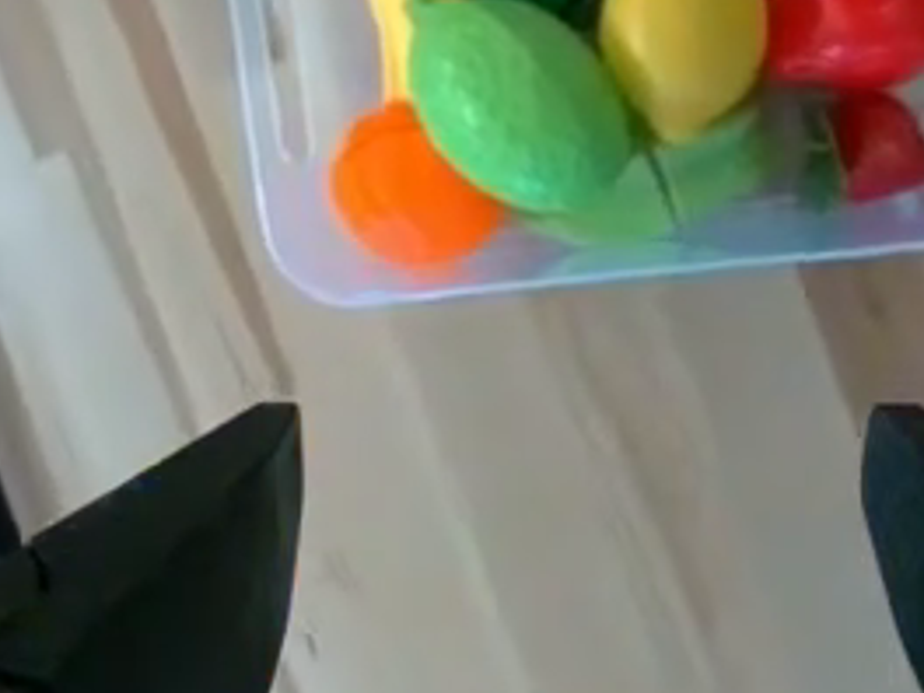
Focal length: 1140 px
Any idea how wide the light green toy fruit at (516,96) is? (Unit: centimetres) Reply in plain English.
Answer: Probably around 5.6 centimeters.
